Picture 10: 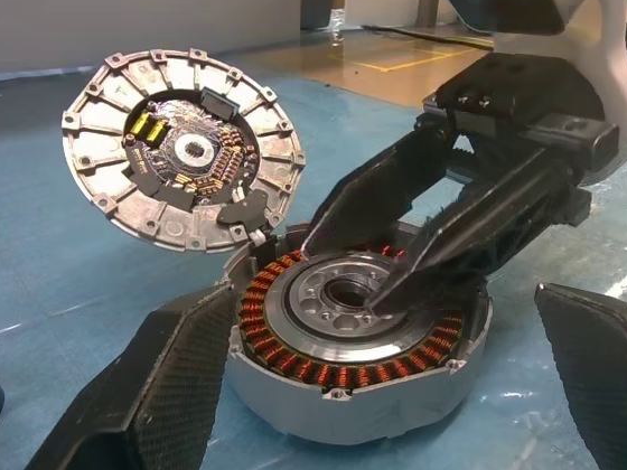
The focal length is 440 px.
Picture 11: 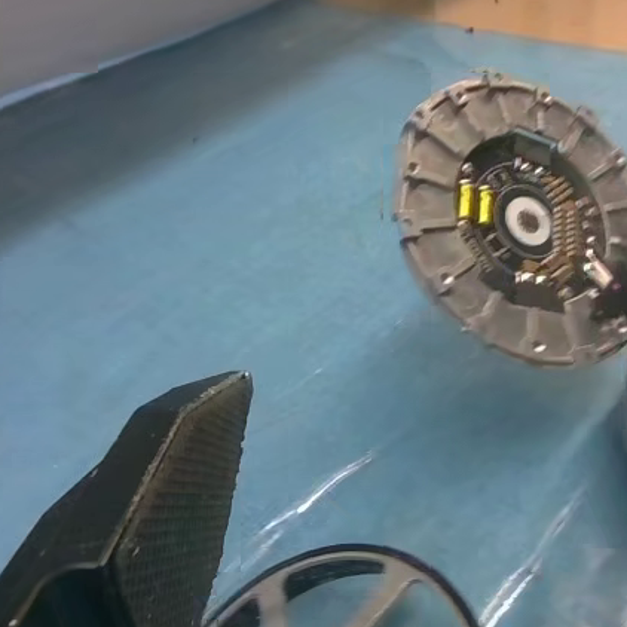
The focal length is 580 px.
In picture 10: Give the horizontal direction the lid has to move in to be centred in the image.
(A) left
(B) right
B
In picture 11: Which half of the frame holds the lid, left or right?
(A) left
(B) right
B
